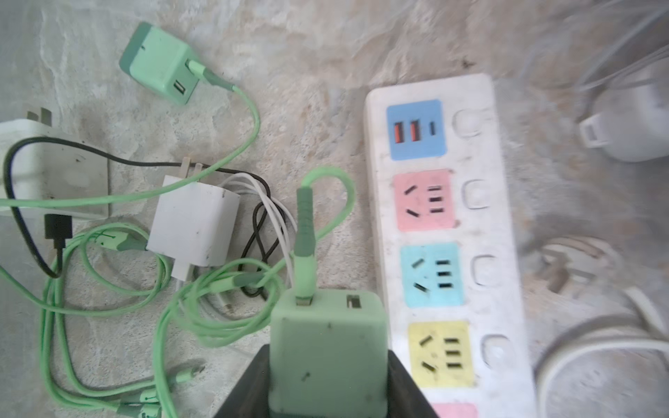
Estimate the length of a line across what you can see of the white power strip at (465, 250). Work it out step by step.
Actual span ≈ 8.1 cm
Edges: (377, 262), (514, 244)
Span in the image = √((514 − 377)² + (262 − 244)²) = 138 px
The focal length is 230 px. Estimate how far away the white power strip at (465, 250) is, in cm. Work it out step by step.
Depth = focal length × actual span / span in the image = 230 × 8.1 / 138 = 13.5 cm
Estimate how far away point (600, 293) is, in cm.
15.7
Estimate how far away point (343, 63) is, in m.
0.19
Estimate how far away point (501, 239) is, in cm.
13.8
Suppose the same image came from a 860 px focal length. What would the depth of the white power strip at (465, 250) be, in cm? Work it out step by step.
Depth = focal length × actual span / span in the image = 860 × 8.1 / 138 = 50.5 cm
